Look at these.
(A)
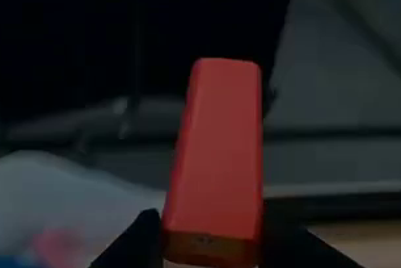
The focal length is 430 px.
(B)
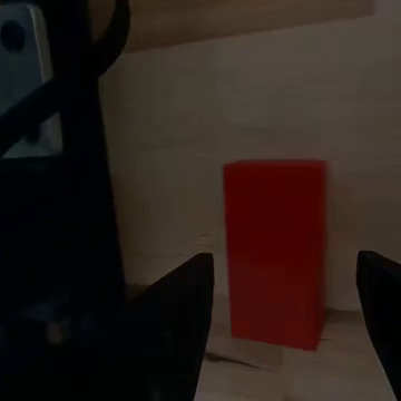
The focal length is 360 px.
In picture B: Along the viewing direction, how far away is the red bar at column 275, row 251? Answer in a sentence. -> I'd say 11.5 centimeters.
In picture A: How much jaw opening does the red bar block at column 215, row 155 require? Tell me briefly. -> Approximately 2.3 centimeters.
